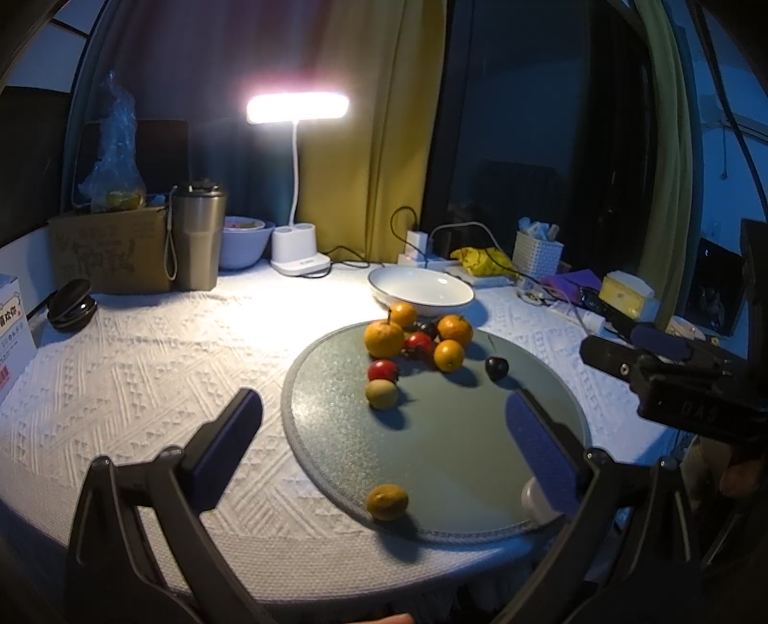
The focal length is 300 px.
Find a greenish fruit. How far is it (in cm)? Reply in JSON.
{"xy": [381, 393], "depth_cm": 23.6}
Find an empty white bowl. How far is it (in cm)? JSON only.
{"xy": [420, 287], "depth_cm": 52.5}
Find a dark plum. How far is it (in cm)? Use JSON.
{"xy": [497, 368], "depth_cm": 29.3}
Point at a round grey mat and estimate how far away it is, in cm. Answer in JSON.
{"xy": [446, 455], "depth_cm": 20.4}
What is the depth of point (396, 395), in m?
0.243
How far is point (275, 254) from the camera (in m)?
0.531
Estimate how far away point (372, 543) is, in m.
0.136
